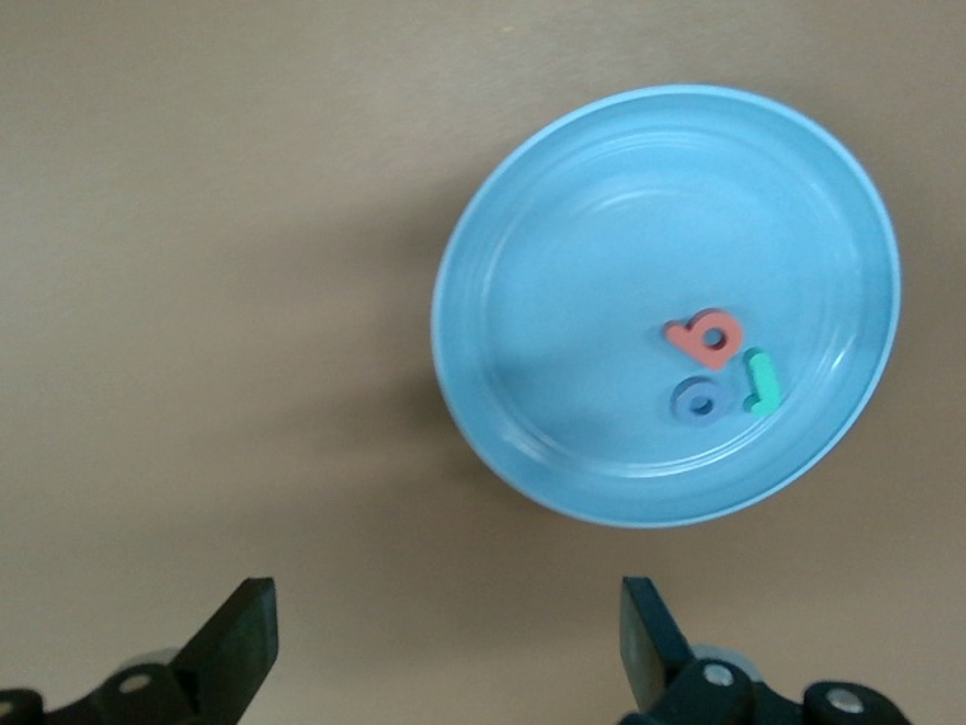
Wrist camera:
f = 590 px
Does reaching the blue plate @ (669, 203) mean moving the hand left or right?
Right.

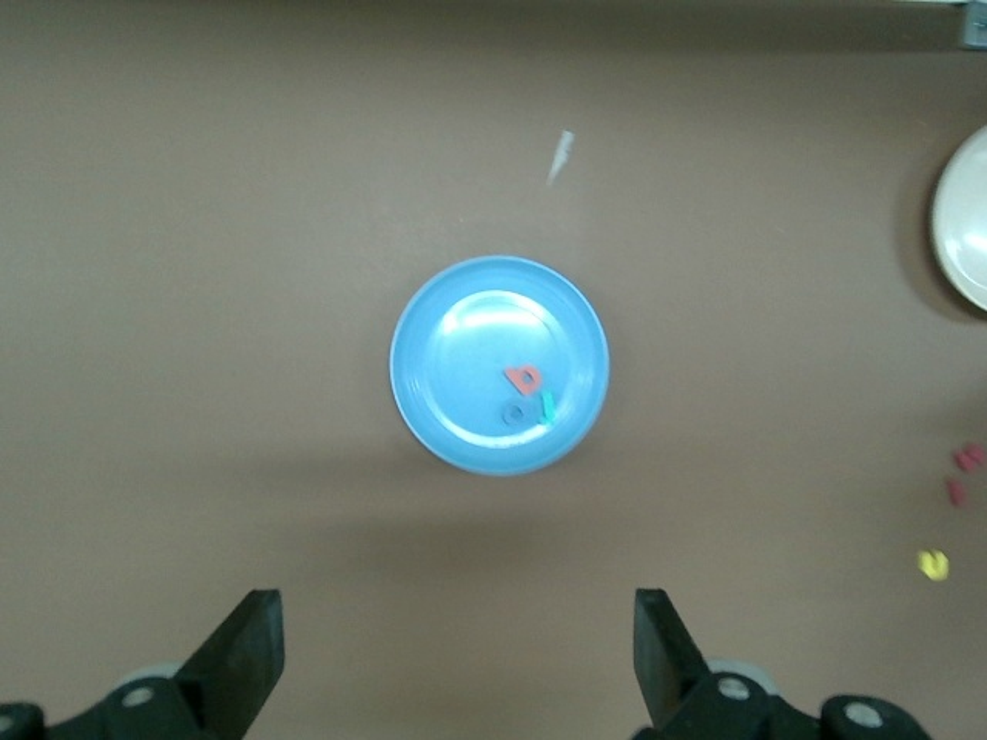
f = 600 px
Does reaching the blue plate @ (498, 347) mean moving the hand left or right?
Right.

